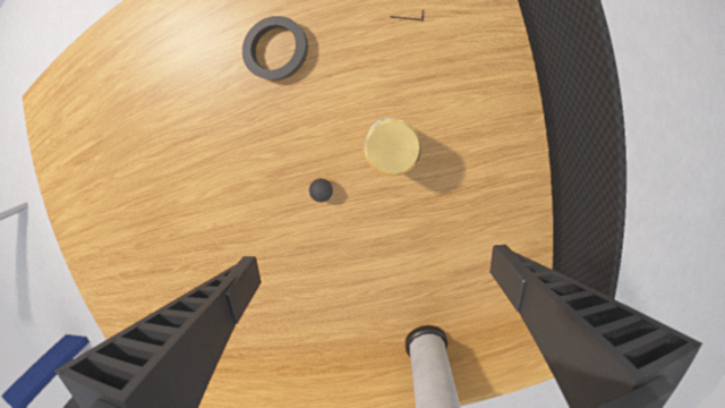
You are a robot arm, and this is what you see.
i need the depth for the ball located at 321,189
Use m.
0.478 metres

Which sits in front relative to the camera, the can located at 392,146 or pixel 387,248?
The can located at 392,146

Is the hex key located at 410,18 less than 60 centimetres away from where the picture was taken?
Yes

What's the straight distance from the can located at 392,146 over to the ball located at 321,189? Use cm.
14.8 centimetres

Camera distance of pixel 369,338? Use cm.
60.4 centimetres

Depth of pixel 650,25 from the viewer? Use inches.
33.0 inches

